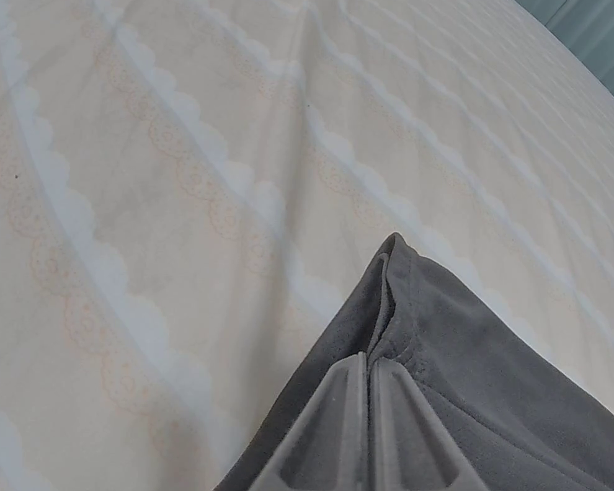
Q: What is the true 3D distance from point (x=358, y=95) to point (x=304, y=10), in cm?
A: 11.0 centimeters.
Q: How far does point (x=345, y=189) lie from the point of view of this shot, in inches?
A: 7.3 inches.
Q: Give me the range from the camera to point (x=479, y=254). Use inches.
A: 7.7 inches.
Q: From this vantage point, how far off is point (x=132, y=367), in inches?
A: 4.7 inches.
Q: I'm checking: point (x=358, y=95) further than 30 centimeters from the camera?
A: No.
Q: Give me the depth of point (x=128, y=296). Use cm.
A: 13.0 centimeters.
